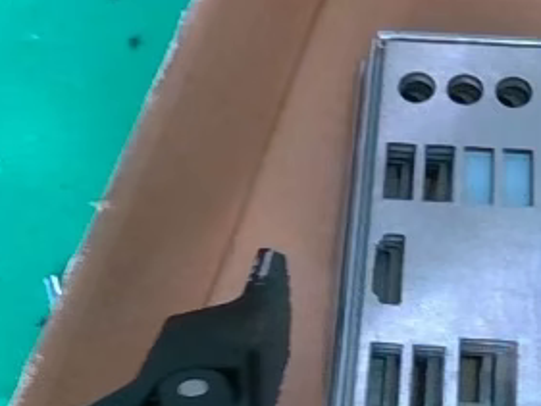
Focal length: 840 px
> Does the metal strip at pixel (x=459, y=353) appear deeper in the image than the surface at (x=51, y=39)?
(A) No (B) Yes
A
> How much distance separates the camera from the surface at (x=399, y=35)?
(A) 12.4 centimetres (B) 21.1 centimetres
B
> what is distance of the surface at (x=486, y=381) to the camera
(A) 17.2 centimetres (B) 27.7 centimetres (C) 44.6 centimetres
A
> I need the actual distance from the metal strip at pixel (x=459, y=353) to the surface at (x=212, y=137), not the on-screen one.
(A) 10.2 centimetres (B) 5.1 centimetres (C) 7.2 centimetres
C
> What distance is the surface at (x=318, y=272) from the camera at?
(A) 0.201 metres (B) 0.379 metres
A
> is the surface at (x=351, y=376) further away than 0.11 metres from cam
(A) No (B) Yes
B
